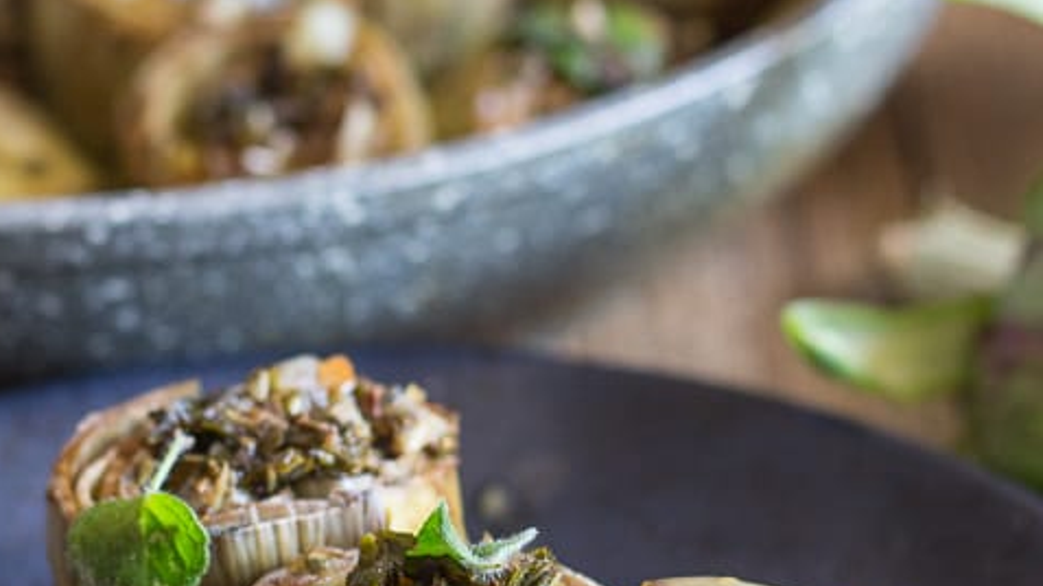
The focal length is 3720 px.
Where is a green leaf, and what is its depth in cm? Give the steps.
Pixel: (891, 344)
Edges: (786, 335), (974, 350)
Size in pixels = √((974 - 786)² + (350 - 335)²) = 189 px
Real size ≈ 3.1 cm
Depth = focal length · real size / size in pixels = 3720 · 3.1 / 189 = 61.0 cm
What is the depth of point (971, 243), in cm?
68.0
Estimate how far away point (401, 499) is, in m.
0.49
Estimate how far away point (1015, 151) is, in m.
0.75
